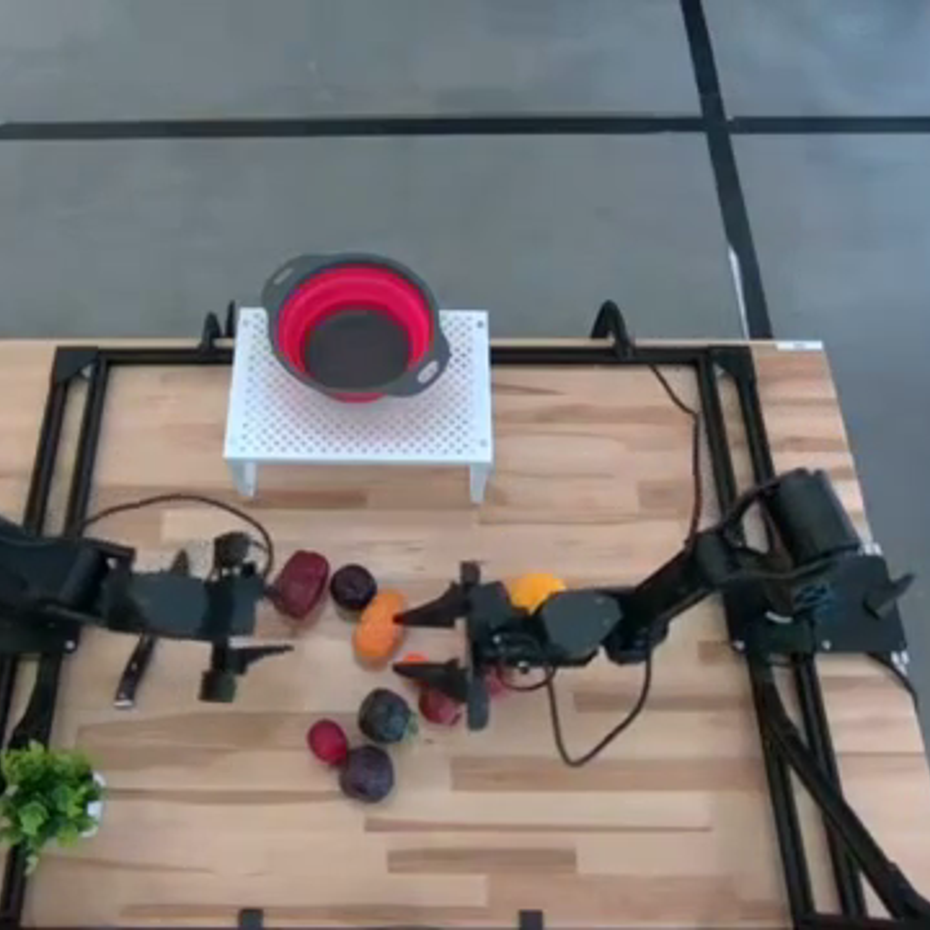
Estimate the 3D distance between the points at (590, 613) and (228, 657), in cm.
37.4
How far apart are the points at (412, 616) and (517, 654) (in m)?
0.124
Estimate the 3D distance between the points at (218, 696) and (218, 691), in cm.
0.5
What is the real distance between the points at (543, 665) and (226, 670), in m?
0.332
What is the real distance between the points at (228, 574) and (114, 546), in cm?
11.5
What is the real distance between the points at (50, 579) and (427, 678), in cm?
38.7
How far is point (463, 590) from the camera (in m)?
0.911
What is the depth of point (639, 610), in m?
0.823
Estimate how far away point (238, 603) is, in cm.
81.8
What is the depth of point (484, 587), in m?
0.841
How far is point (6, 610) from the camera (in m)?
0.905
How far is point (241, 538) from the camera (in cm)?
89.4
